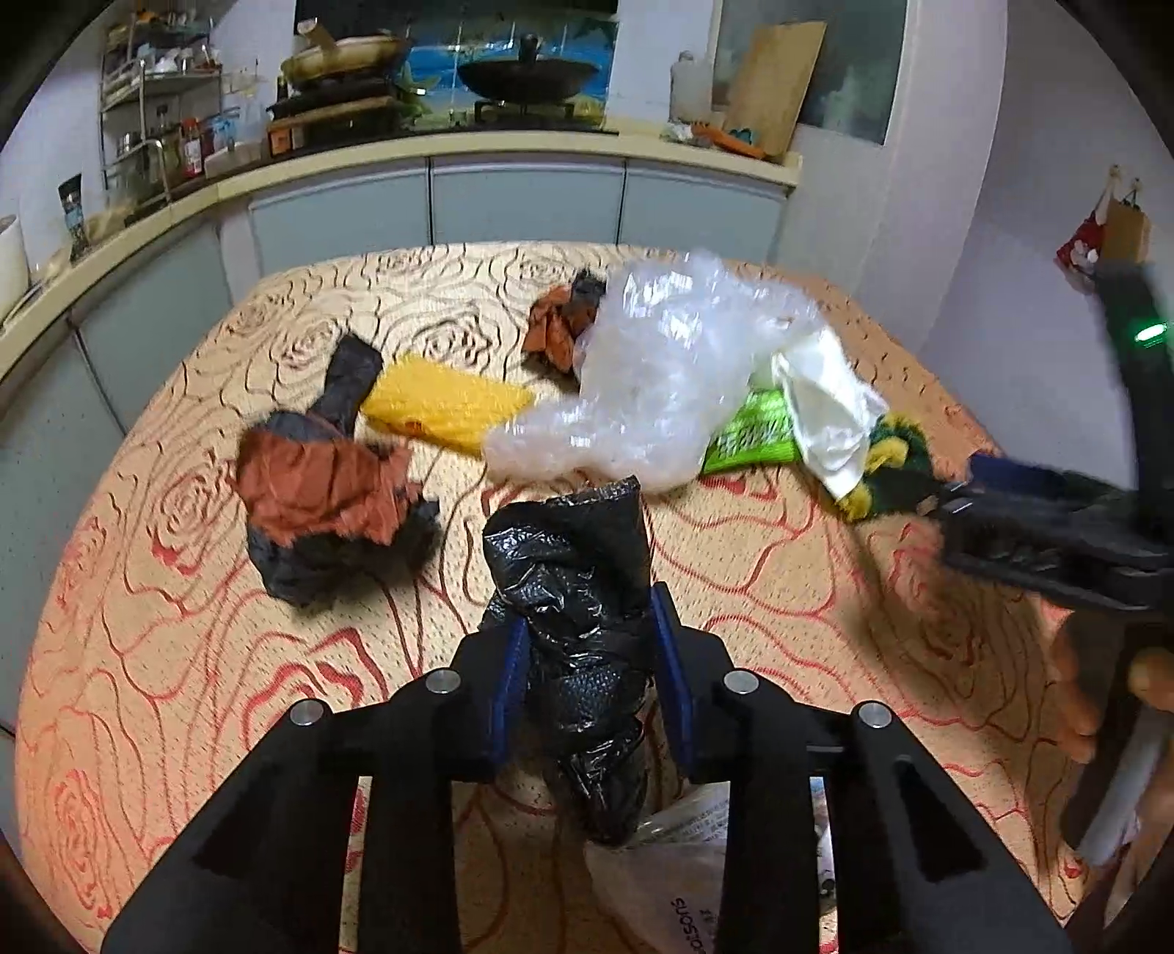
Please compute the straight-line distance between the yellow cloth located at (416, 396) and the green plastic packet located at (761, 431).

My estimate is 6.2 inches.

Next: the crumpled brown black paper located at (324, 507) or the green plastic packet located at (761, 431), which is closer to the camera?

Closer: the crumpled brown black paper

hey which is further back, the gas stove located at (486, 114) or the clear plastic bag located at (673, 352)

The gas stove.

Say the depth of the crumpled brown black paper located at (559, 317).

8.4 inches.

